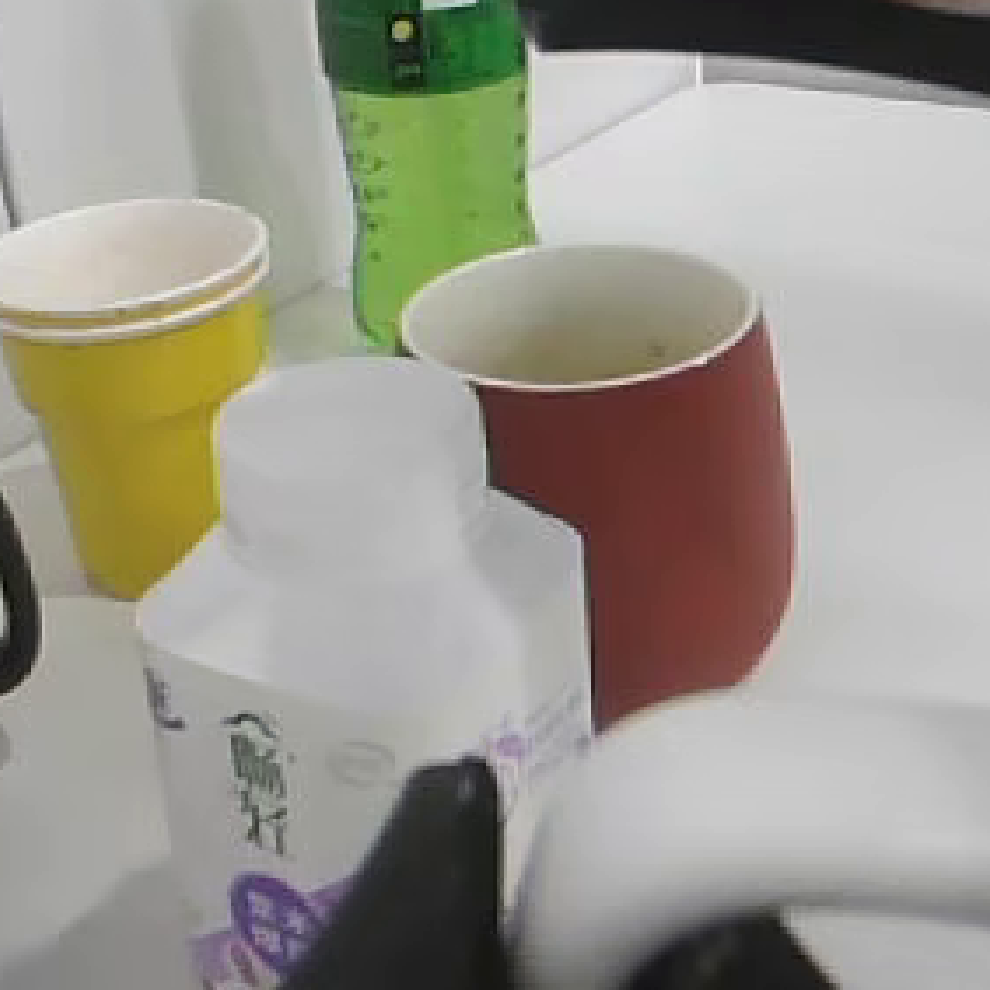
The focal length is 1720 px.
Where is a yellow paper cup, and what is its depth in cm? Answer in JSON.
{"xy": [124, 379], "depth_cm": 40.2}
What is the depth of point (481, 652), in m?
0.242
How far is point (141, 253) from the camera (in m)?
0.445
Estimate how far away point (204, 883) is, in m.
0.265
